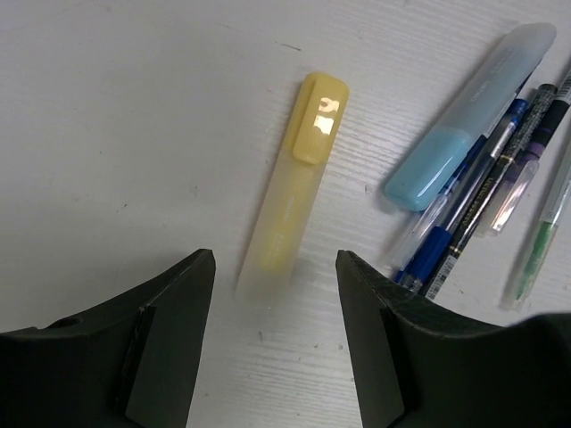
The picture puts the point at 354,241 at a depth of 18 cm.
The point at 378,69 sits 18 cm from the camera.
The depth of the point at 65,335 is 6 cm.
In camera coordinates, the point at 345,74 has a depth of 18 cm.
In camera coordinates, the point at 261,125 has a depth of 18 cm.
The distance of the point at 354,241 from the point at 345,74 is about 9 cm.
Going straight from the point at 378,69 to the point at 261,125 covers 7 cm.
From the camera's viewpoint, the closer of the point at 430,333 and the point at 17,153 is the point at 430,333.
